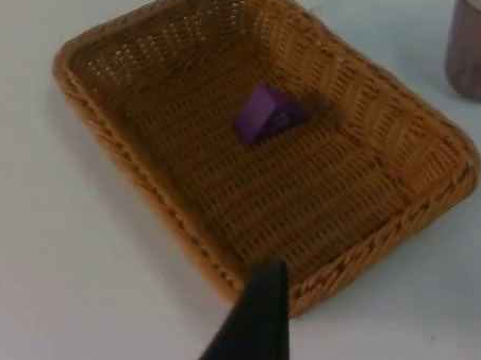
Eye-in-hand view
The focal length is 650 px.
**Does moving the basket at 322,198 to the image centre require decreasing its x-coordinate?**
yes

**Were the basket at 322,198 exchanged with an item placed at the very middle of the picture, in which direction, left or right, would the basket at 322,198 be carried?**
left

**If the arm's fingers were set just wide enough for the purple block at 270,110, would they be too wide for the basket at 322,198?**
no

